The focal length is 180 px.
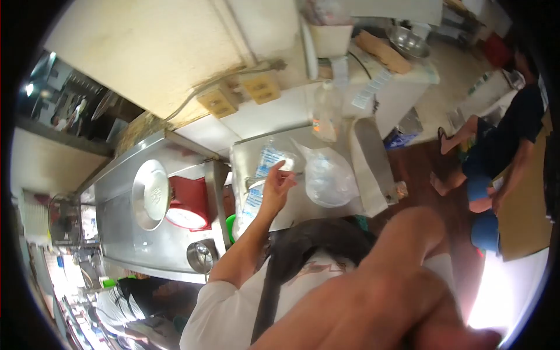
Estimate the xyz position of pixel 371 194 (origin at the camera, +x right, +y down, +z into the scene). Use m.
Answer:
(0.366, 0.072, 0.689)

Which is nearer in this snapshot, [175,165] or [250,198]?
[250,198]

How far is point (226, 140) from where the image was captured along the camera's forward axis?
759 millimetres

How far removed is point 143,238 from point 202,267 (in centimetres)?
57.1

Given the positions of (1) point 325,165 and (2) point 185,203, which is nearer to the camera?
(1) point 325,165

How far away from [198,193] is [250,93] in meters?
0.538

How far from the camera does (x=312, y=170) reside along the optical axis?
0.400m

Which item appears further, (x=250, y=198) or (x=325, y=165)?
(x=250, y=198)

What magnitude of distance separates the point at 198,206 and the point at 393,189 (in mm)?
856

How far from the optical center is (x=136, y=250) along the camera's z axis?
37.13 inches

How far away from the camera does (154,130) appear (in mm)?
590

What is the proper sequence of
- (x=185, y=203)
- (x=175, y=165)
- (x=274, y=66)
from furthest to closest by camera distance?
(x=175, y=165) → (x=185, y=203) → (x=274, y=66)

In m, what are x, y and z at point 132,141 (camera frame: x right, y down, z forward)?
(-0.719, -0.169, 0.611)

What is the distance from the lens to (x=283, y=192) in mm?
453

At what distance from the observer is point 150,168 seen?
54.8 centimetres

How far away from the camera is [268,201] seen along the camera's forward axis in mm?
453

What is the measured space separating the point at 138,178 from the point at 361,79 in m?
0.902

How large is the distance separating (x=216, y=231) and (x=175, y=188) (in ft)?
0.908

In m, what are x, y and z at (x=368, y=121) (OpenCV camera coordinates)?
(0.382, -0.250, 0.726)

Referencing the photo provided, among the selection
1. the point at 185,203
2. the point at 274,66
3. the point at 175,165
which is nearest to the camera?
the point at 274,66

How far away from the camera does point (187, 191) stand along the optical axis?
0.689 meters

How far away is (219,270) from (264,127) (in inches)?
21.79

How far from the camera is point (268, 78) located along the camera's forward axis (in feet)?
1.306
